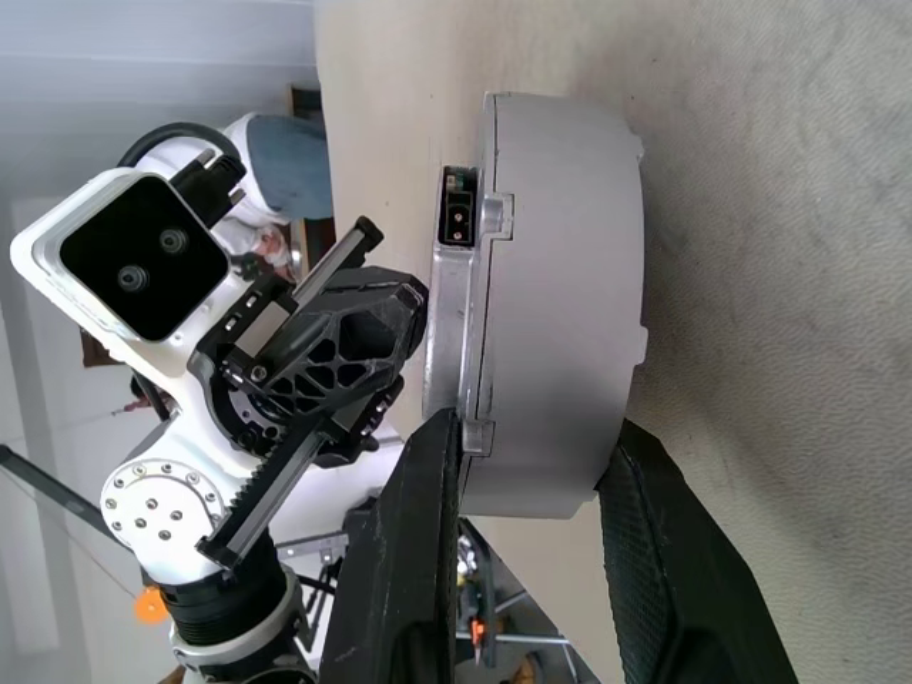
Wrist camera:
[request] The motor housing @ (x=556, y=285) — how wide is it in reality, in centimetres?
[reply] 3.3 cm
[request] Actual length of the motor housing @ (x=556, y=285), please. I need it in centimetres.
[reply] 7.2 cm
[request] I want to know how far the motor housing @ (x=556, y=285) is from the camera. I need it in centimetres.
[reply] 8.1 cm
